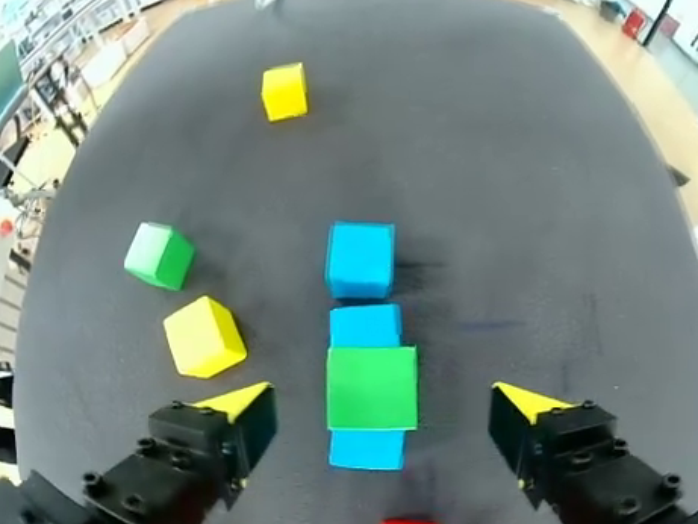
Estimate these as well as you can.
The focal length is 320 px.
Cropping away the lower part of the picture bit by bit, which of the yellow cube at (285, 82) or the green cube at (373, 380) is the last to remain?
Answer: The yellow cube.
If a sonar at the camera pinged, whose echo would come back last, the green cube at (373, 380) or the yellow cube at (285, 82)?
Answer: The yellow cube.
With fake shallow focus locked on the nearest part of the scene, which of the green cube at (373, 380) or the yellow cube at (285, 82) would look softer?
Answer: The yellow cube.
